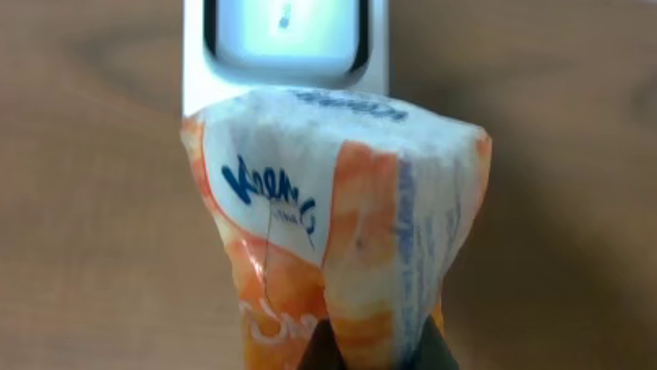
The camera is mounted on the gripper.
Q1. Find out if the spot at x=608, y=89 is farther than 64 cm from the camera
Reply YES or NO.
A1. NO

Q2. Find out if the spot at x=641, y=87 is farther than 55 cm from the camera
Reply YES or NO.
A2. NO

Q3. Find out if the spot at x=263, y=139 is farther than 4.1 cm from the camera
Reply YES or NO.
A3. YES

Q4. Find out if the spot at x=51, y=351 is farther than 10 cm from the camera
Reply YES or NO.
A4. YES

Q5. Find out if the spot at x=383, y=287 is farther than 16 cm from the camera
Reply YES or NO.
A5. NO

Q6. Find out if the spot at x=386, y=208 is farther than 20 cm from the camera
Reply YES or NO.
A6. NO

